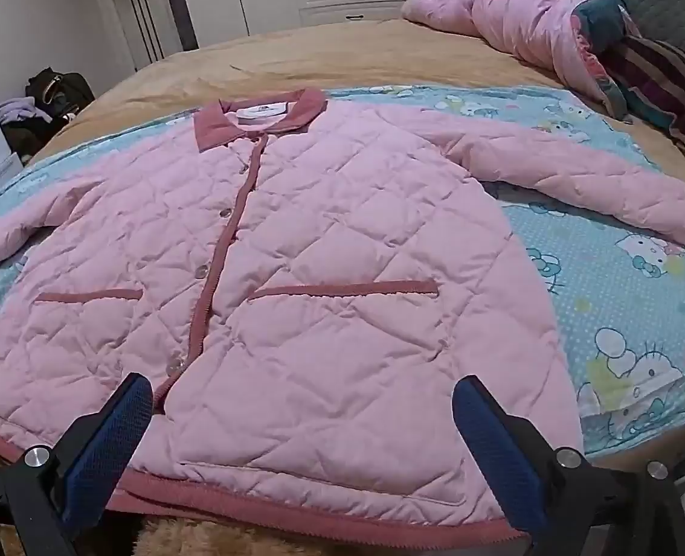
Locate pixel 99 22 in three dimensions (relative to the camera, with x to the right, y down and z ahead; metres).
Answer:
(-2.134, -2.367, 2.231)

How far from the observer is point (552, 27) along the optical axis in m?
0.63

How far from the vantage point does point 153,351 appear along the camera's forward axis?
253 mm

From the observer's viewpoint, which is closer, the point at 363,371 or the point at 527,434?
the point at 527,434

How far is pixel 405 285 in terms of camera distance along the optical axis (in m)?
0.27

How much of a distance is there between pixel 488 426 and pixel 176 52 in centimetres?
338.9

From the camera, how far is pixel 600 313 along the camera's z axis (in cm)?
26.4

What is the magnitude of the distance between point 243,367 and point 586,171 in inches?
17.29

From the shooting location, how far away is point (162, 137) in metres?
0.57

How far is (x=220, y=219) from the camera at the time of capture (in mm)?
379

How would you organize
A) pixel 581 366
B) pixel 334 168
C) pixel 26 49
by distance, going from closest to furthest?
pixel 581 366, pixel 334 168, pixel 26 49

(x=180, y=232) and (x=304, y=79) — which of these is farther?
(x=304, y=79)

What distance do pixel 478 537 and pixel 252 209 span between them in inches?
13.93

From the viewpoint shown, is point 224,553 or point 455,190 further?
point 455,190

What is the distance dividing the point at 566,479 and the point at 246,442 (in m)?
0.14

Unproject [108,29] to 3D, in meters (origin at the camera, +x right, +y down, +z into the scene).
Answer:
(-2.101, -2.341, 2.352)

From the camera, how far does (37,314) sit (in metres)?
0.28

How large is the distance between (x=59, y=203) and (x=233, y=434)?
0.49m

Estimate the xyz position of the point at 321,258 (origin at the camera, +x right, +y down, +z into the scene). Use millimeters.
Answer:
(-18, -16, 306)

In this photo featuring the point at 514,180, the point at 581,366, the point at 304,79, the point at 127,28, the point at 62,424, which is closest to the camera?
the point at 62,424

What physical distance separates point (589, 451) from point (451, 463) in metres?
0.13

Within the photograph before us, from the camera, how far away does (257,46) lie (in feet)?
4.26

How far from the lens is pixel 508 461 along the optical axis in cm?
7.5
